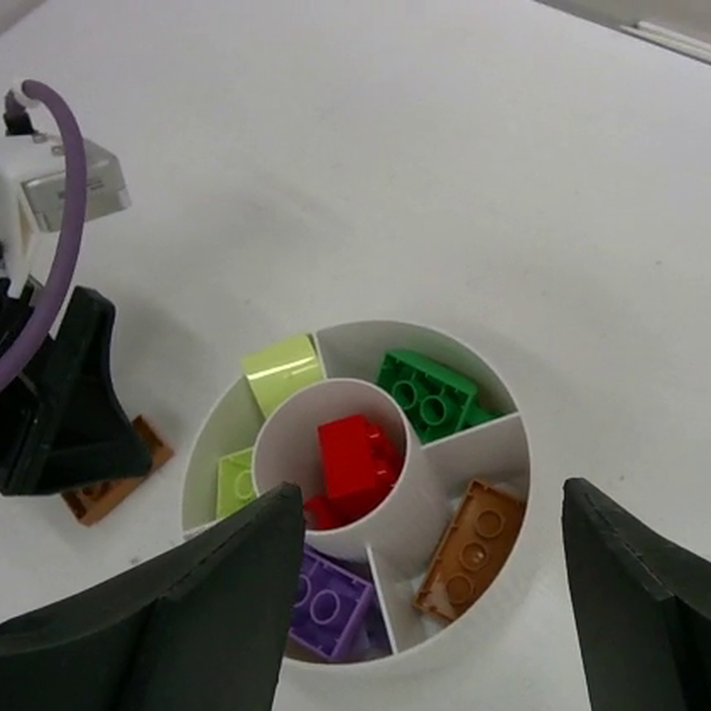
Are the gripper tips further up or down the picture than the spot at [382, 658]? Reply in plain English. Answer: In the picture, the gripper tips appear further up.
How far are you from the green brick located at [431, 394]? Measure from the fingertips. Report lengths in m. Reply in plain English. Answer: Straight-line range from the fingertips to the green brick located at [431, 394]: 0.159 meters.
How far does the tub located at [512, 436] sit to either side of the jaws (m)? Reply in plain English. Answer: Relative to the jaws, the side-to-side position of the tub located at [512, 436] is 0.029 meters to the right.
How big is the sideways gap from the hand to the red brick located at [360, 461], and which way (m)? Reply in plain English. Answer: The lateral move that lines the hand up with the red brick located at [360, 461] is 0.031 meters to the left.
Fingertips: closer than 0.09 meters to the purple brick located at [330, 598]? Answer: no
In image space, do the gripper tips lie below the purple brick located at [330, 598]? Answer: No.
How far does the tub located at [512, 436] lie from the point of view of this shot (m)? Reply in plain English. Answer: The camera depth at the tub located at [512, 436] is 0.277 meters.
